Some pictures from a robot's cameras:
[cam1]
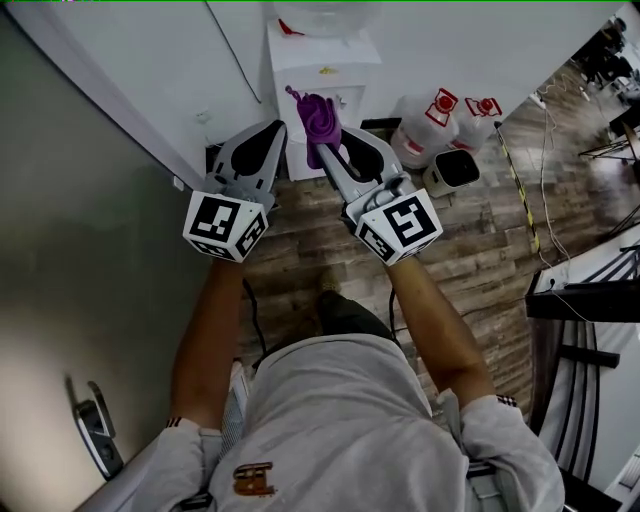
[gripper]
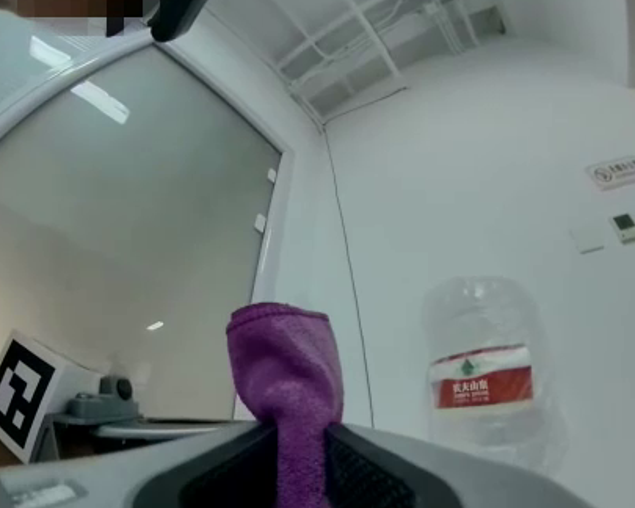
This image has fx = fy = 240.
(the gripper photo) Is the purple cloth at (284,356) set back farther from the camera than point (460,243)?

no

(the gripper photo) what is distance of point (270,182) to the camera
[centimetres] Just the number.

114.0

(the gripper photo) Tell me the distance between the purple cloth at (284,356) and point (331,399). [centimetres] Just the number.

2.4

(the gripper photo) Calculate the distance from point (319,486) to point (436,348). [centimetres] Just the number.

46.8

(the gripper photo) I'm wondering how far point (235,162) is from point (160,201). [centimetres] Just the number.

43.6

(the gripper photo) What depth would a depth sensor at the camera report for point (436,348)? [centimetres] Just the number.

43.7

